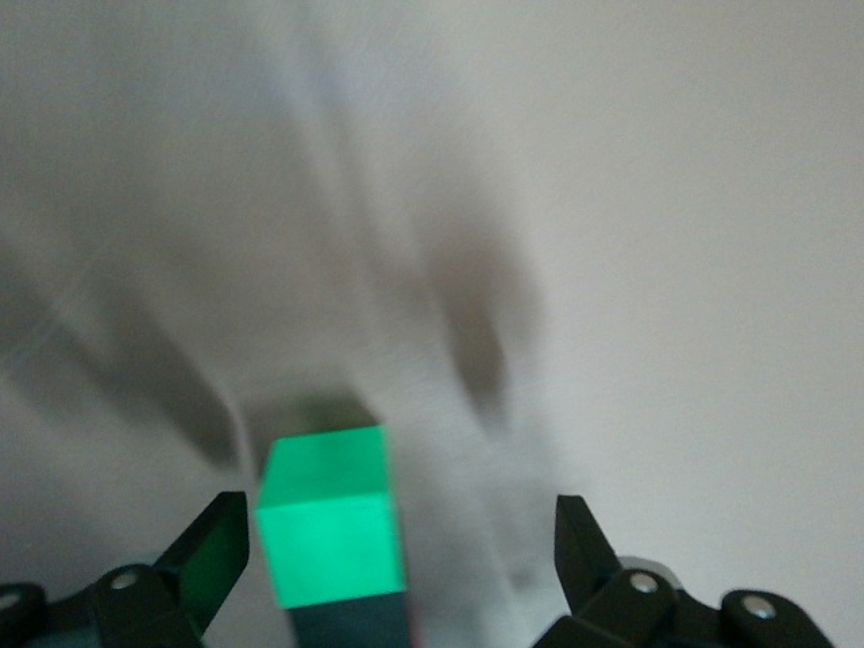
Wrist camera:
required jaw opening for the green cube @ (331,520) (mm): 34
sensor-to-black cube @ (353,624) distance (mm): 146
